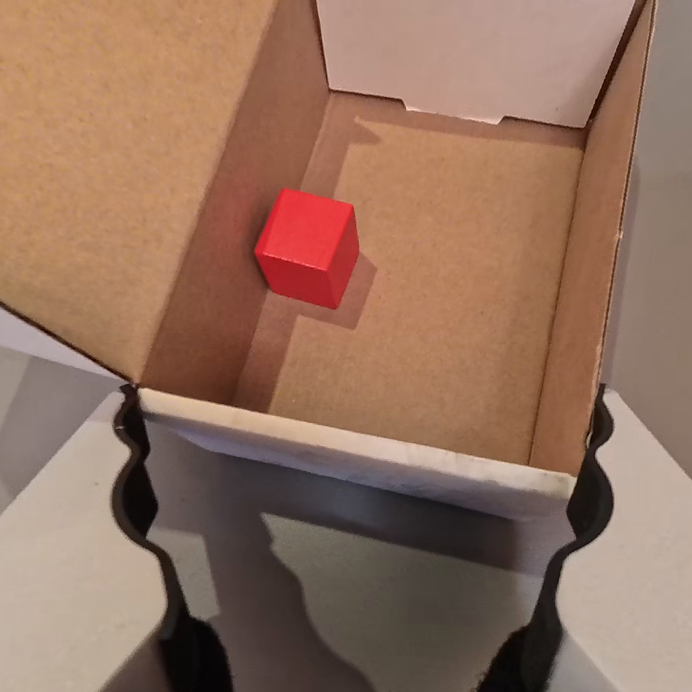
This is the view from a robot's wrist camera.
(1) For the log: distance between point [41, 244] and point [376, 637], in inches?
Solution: They're about 5.5 inches apart.
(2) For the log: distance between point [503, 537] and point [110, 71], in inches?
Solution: They're about 6.7 inches apart.
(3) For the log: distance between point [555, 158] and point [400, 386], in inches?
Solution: They're about 4.2 inches apart.
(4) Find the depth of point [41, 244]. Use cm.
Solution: Approximately 13.5 centimetres.
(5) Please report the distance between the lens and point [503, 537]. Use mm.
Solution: I'd say 153 millimetres.
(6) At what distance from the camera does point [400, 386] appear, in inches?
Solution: That's 6.9 inches.
